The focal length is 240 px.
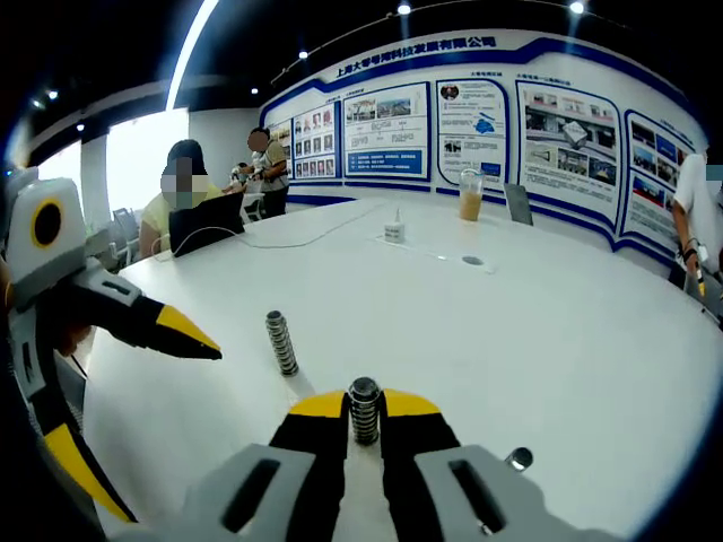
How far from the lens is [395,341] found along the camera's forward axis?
218mm

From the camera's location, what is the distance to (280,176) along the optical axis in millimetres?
2145

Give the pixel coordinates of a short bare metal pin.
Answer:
(519, 459)

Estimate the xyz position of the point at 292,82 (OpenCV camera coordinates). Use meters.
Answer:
(-1.192, -3.189, 2.733)

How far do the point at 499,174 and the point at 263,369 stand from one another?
7.034 feet

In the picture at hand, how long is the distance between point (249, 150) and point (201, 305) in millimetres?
4856

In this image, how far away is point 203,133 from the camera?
9.826 ft

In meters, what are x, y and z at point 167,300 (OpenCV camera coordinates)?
(-0.310, 0.034, 0.276)

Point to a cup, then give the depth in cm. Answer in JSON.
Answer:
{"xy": [471, 195], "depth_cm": 68.4}

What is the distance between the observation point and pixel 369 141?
2372mm

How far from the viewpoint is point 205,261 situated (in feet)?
1.394

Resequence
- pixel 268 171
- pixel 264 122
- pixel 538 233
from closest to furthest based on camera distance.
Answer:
pixel 538 233
pixel 268 171
pixel 264 122

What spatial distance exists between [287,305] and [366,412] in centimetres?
19.7

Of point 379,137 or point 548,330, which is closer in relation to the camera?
point 548,330

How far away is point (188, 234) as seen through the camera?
481 millimetres

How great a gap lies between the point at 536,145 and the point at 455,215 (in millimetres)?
1423

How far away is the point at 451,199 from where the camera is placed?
2064mm

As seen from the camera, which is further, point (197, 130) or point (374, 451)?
point (197, 130)

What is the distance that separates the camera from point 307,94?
2.638 metres
